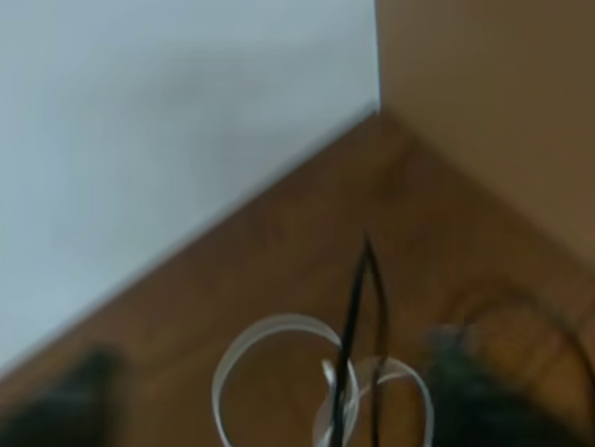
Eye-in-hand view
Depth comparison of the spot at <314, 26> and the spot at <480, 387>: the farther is the spot at <314, 26>.
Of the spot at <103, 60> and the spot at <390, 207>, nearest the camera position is the spot at <103, 60>.
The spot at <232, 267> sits 519 millimeters from the camera.
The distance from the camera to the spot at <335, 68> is 511 millimeters.
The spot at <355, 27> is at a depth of 489 millimeters.
